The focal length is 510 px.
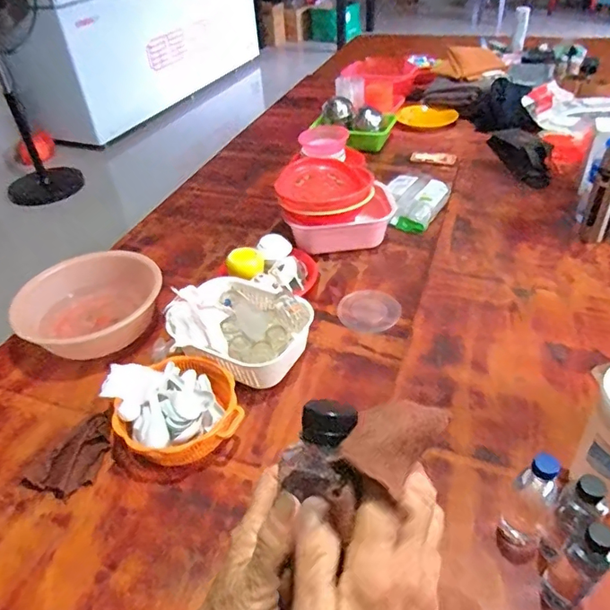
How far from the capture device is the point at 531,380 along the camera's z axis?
99.7 centimetres

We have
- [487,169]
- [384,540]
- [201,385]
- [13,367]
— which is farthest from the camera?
[487,169]

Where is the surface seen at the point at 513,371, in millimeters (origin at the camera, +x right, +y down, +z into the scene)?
(421, 135, 1020)

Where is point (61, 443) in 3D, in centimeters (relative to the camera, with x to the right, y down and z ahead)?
(-44.5, 25.3, 92.3)

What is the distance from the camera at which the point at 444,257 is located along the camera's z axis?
1.32 metres

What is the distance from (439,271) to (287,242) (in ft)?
1.30

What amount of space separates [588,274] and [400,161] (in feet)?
2.65

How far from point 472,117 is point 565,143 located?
45.8 centimetres

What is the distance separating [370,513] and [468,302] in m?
0.99

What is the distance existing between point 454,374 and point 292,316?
35.3 centimetres

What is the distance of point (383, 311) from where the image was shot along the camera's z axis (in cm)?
118.4

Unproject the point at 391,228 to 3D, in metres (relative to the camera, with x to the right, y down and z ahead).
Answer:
(0.246, -0.218, 1.434)

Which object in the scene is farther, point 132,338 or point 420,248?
point 420,248

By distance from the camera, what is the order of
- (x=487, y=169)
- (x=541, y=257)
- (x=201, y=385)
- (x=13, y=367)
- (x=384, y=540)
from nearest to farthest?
(x=384, y=540)
(x=201, y=385)
(x=13, y=367)
(x=541, y=257)
(x=487, y=169)

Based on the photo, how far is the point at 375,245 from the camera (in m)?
1.38

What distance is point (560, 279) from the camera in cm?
120.9

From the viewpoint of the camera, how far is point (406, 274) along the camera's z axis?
1278mm

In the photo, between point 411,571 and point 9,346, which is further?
point 9,346

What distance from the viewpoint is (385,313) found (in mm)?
1179

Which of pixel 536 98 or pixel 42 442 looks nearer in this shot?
pixel 42 442

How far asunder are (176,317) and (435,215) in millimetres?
809

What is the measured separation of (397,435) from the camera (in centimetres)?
26.8

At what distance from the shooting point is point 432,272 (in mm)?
1273
